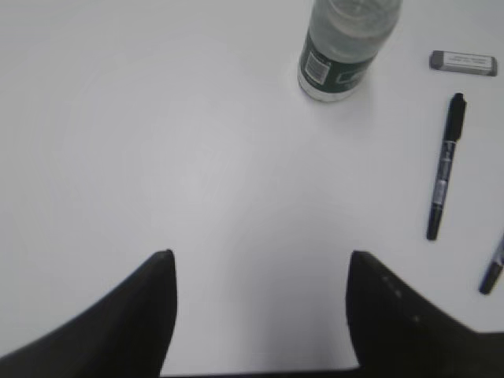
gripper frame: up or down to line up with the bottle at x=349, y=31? The gripper should go up.
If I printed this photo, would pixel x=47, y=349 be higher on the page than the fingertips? No.
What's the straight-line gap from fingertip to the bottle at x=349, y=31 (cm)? It measures 19.5 cm.
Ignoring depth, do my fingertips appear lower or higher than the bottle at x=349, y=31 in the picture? In the picture, the fingertips appear lower than the bottle at x=349, y=31.
